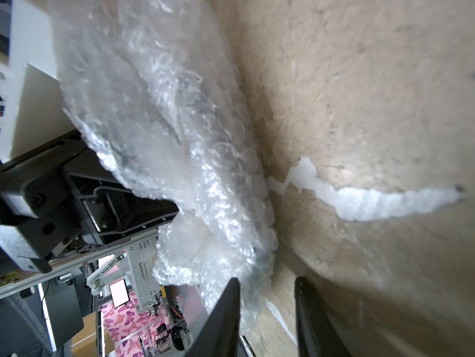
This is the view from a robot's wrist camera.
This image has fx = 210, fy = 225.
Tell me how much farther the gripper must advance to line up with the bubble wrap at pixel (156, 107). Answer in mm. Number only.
18

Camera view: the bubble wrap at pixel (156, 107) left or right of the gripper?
left

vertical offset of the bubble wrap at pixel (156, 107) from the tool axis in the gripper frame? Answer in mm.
up 74

